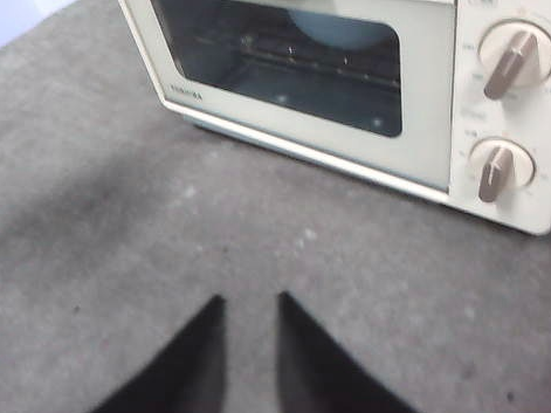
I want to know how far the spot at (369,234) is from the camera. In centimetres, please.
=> About 40.4 centimetres
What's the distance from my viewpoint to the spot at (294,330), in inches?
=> About 4.1 inches
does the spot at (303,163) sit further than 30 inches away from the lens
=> No
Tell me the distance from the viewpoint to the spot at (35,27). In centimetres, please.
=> About 79.1 centimetres
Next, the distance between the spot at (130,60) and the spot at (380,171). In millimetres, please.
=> About 405 millimetres
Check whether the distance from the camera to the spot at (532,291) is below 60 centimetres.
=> Yes
